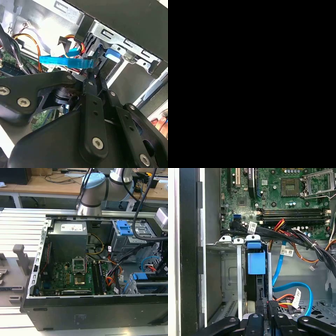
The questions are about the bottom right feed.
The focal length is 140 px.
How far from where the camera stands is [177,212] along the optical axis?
1.115 feet

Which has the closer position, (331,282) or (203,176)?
(203,176)

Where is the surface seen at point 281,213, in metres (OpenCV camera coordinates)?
(0.065, -0.084, 0.300)

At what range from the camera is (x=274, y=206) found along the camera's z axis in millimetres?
310

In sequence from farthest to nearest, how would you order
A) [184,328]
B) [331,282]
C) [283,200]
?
[283,200] > [331,282] > [184,328]

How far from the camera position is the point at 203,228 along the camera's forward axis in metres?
0.162

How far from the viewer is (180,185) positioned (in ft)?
0.517

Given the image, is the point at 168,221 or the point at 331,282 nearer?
the point at 331,282

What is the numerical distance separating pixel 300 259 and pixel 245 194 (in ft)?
0.639

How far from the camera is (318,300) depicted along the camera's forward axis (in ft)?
1.031

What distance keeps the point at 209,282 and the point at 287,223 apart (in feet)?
0.629

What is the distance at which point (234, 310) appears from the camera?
0.834ft

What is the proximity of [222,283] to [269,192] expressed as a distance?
0.233 metres

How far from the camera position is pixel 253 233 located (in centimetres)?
24.2

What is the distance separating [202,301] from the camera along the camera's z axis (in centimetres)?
16.0

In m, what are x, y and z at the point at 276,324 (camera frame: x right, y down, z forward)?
(0.018, 0.056, 0.105)

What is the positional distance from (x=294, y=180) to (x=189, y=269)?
288 mm

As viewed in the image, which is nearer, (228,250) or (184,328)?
(184,328)

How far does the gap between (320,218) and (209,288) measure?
0.862 ft

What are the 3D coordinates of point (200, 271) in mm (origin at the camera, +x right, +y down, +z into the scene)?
(-58, 22, 160)

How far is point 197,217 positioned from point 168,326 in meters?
0.310

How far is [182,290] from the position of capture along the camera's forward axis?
0.506 ft

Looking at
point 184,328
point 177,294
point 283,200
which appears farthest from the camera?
point 177,294
